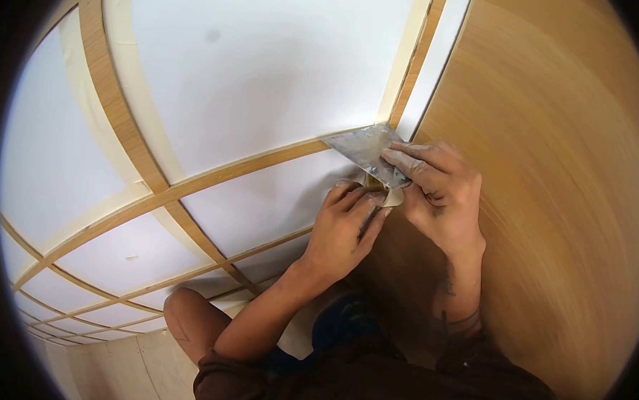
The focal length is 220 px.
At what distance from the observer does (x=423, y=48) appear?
190 millimetres

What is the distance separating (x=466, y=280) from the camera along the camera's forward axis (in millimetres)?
216

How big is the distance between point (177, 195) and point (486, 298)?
18.70 inches

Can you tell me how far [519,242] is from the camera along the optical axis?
19.8cm

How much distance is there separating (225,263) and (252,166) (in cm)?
26.1

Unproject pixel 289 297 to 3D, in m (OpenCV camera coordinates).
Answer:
(-0.043, 0.135, 0.282)

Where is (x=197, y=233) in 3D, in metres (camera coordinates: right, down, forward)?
(-0.180, 0.048, 0.283)

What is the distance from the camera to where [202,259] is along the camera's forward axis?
1.191 ft

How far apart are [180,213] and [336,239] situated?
7.87 inches

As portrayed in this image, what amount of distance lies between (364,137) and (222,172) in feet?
0.56

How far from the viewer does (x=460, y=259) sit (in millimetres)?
208

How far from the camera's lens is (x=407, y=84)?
23.5 centimetres

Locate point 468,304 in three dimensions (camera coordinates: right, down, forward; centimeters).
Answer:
(20.6, 14.9, 22.9)

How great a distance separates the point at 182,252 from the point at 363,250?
1.014 ft

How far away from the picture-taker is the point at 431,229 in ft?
0.68

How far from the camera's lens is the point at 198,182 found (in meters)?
0.22

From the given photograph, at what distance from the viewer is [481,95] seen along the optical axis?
192 mm

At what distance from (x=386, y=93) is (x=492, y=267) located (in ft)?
0.98
